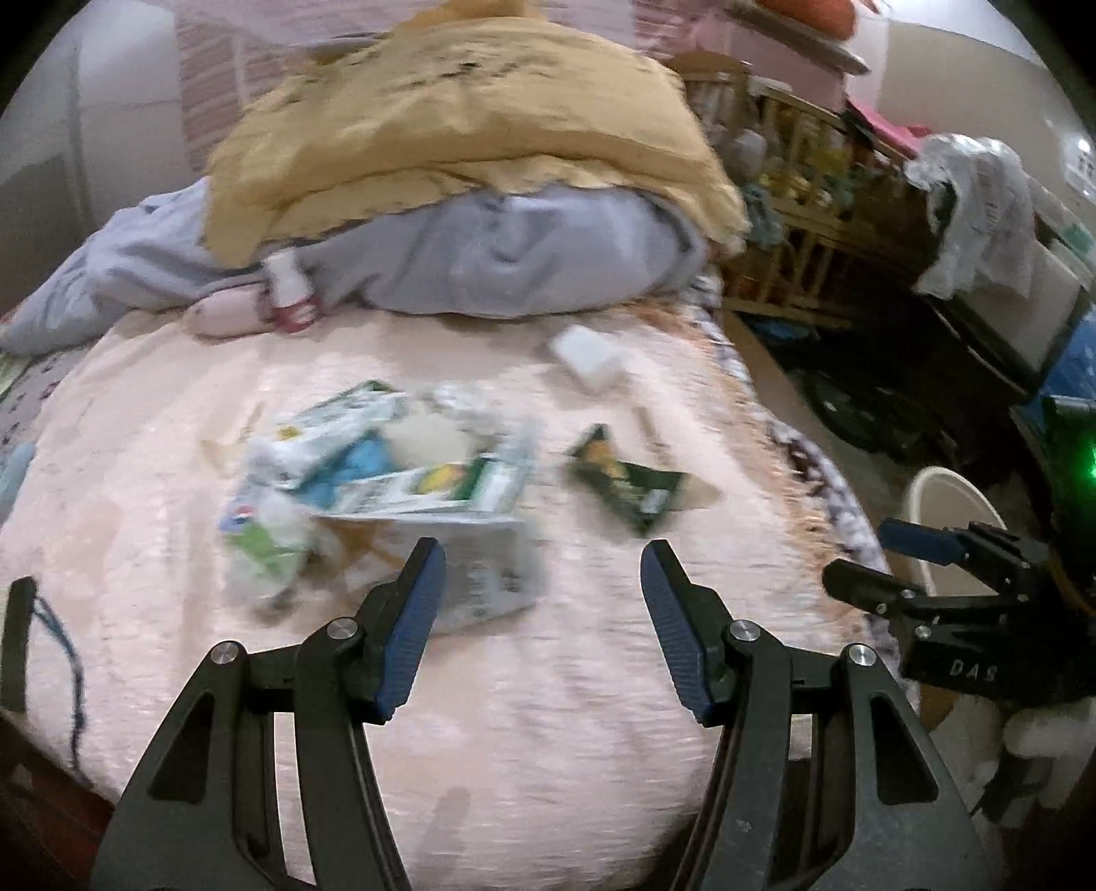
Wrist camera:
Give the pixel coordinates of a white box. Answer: x=586, y=350
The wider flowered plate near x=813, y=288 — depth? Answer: Not found
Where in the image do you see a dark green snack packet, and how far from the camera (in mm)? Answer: x=626, y=487, 270 mm
